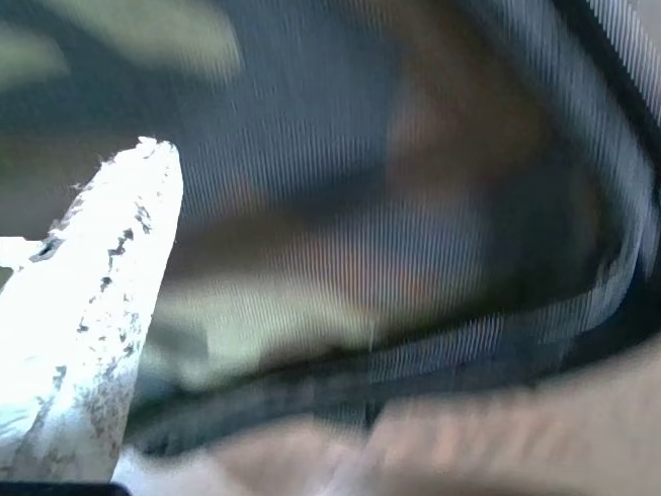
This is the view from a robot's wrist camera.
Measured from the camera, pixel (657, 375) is 15.1 inches away.
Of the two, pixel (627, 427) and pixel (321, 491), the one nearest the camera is pixel (627, 427).
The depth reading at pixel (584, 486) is 18.8 inches.
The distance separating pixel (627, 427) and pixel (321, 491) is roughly 13.1 inches.
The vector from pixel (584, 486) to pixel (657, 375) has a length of 5.4 inches.
